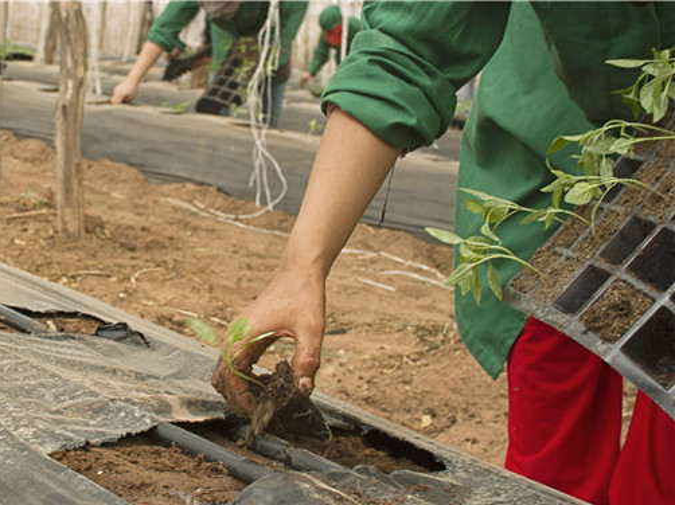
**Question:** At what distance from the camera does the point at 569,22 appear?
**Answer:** 1.38 meters

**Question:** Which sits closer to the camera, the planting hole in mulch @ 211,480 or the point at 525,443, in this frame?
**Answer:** the planting hole in mulch @ 211,480

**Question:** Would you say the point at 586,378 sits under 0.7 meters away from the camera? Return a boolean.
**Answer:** false

